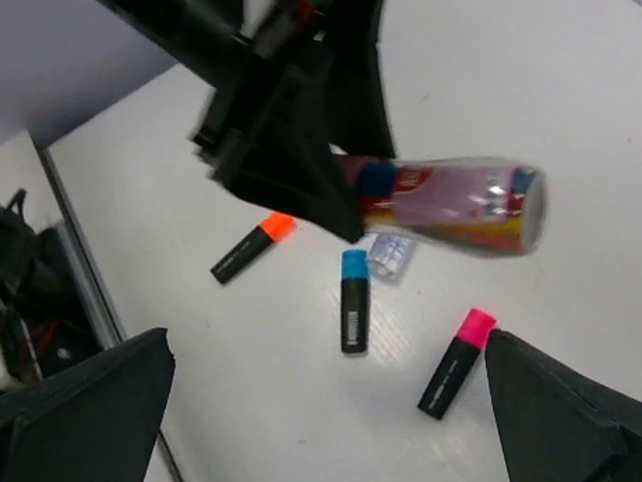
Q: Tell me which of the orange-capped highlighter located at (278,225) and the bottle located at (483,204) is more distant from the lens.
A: orange-capped highlighter
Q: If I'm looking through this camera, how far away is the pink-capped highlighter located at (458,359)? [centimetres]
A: 48.4
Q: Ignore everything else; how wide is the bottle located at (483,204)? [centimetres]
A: 4.1
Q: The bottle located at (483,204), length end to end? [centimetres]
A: 9.3
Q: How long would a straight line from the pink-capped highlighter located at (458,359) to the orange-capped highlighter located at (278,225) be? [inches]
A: 9.5
